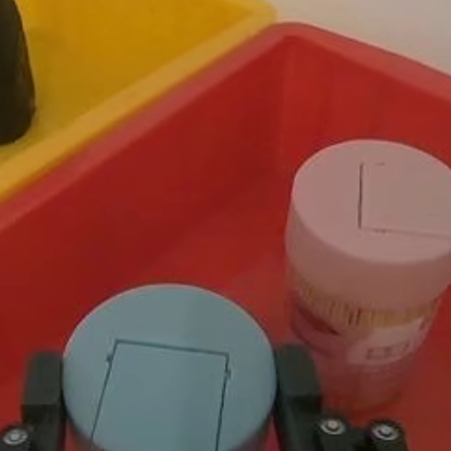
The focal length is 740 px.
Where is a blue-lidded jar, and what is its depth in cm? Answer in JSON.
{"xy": [166, 396], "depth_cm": 16.0}
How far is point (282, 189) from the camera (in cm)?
32.3
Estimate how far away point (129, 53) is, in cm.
37.5
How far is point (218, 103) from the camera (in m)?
0.280
